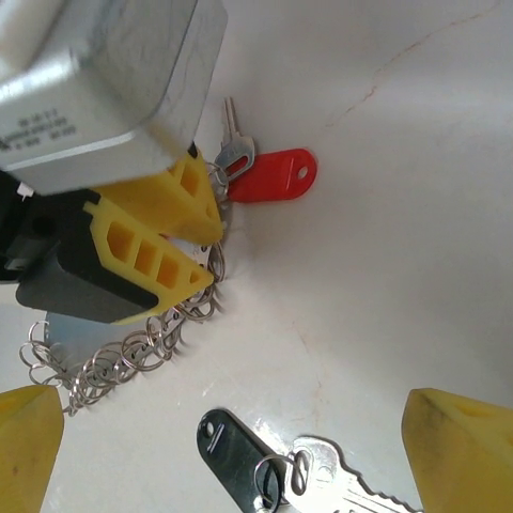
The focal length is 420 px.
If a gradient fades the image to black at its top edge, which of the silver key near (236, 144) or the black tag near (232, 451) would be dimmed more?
the silver key
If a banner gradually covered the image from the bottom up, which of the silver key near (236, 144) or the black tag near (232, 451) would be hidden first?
the black tag
